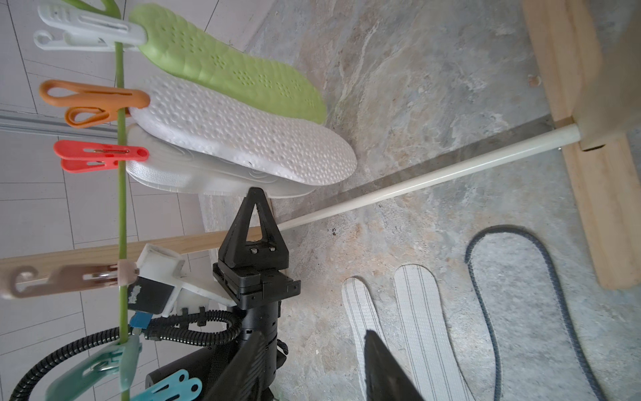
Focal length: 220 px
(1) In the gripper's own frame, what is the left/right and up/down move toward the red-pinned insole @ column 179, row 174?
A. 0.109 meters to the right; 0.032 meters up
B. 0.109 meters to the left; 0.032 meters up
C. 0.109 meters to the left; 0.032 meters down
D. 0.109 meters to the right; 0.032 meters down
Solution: B
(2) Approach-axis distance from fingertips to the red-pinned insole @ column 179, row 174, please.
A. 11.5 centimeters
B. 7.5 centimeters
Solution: A
